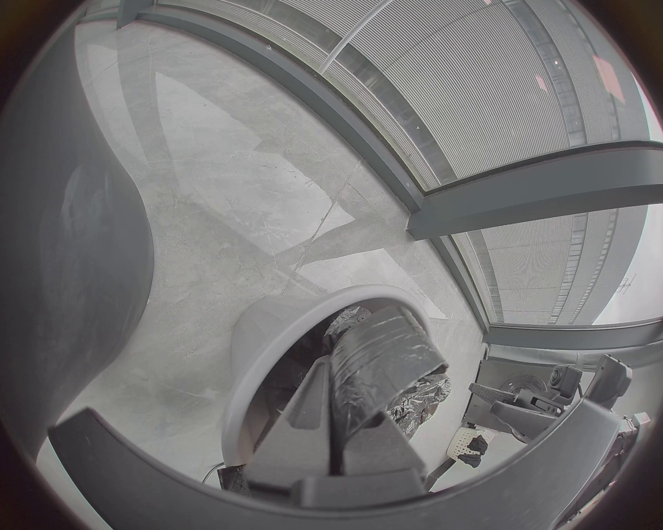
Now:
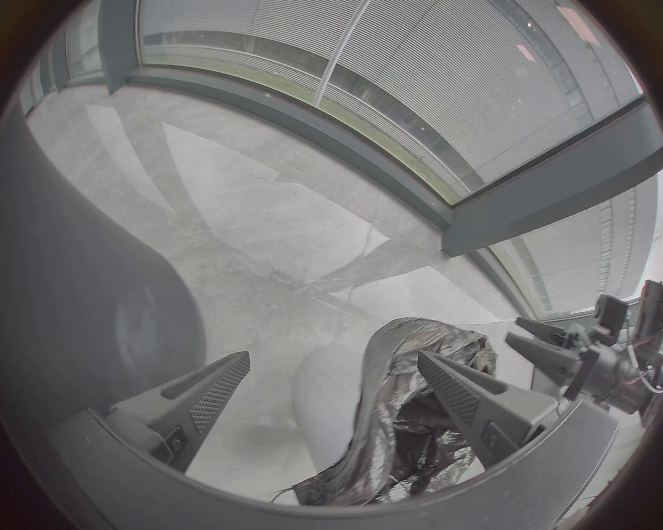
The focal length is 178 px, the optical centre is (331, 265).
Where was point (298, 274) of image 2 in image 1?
[258, 217]
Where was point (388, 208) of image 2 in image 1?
[361, 178]
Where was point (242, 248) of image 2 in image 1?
[205, 182]
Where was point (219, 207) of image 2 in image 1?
[192, 140]
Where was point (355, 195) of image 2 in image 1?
[331, 157]
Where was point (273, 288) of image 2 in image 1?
[229, 226]
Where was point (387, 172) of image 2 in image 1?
[368, 145]
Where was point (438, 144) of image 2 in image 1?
[423, 129]
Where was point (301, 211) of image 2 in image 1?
[273, 158]
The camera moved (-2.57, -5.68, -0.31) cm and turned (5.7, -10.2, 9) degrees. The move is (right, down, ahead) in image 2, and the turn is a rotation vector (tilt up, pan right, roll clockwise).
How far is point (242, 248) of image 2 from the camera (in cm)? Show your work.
In image 1: (205, 182)
Lens distortion: too large to triangulate
Depth ≈ 31.2 cm
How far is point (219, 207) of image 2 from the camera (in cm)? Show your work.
In image 1: (192, 140)
Lens distortion: too large to triangulate
Depth ≈ 30.8 cm
